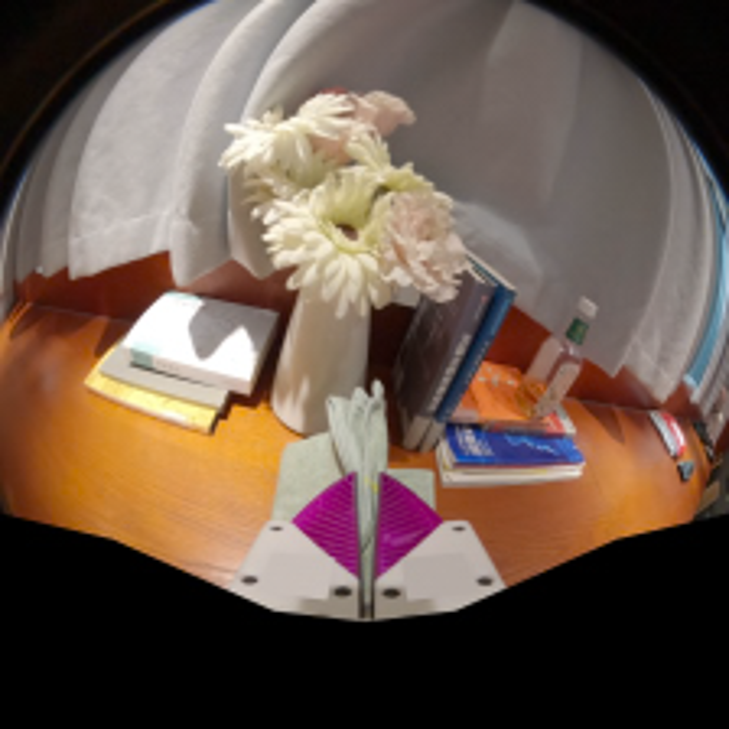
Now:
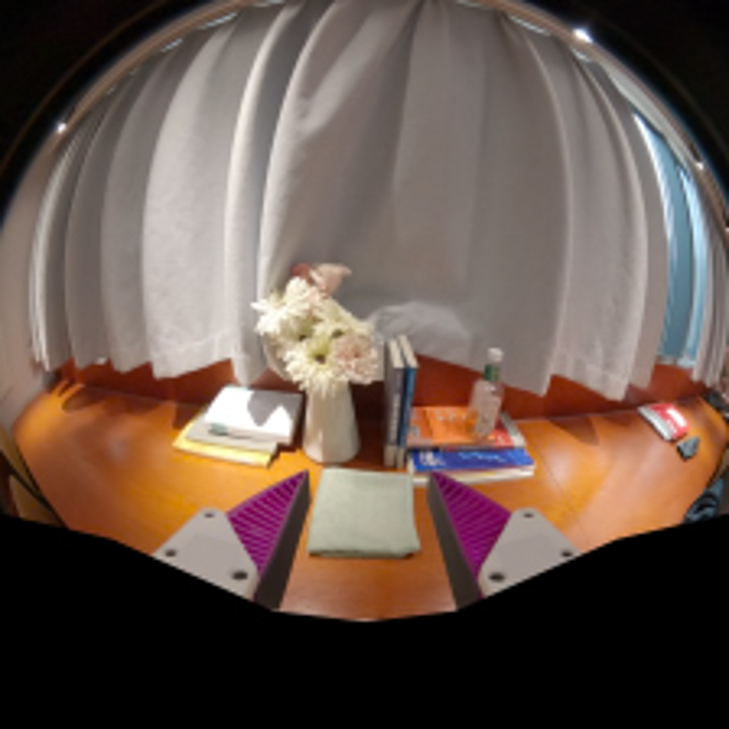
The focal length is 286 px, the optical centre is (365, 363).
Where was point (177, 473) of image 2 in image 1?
[84, 430]
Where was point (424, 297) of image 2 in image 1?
[495, 203]
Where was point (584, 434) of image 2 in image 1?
[612, 429]
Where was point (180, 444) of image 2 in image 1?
[92, 381]
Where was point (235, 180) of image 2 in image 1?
out of view
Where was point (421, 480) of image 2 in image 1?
[458, 474]
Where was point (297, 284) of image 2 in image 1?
[327, 99]
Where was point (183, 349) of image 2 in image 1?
[111, 230]
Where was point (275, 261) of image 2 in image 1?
[293, 68]
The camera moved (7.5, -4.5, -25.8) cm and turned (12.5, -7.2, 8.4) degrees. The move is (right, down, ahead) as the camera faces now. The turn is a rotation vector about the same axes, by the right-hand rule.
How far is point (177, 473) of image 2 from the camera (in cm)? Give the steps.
Match in image 1: (84, 430)
Lens distortion: too large to triangulate
Depth ≈ 50.6 cm
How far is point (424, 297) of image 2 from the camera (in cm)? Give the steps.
Match in image 1: (495, 203)
Lens distortion: too large to triangulate
Depth ≈ 63.0 cm
